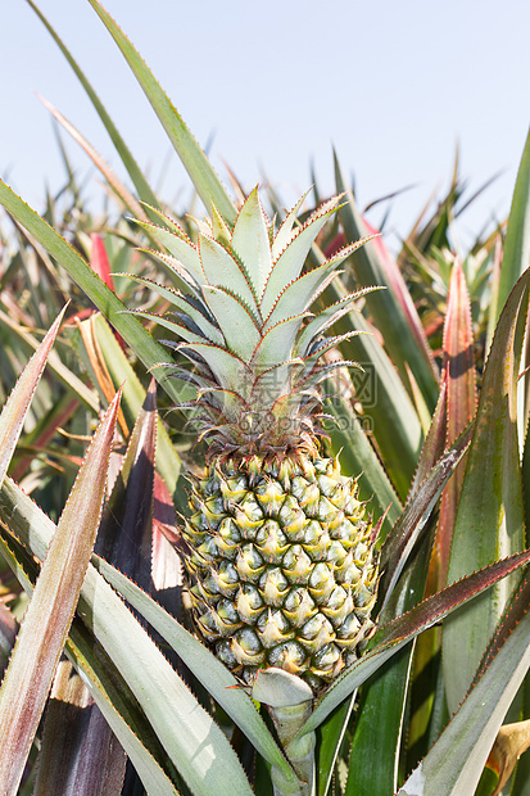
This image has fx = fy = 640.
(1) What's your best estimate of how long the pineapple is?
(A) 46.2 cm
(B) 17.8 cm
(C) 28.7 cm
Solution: C
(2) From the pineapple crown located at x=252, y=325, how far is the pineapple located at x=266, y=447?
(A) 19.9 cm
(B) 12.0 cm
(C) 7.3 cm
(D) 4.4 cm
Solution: C
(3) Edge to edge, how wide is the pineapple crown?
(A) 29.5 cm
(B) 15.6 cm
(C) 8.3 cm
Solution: B
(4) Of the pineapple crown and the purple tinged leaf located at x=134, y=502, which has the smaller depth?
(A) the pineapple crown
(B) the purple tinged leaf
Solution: A
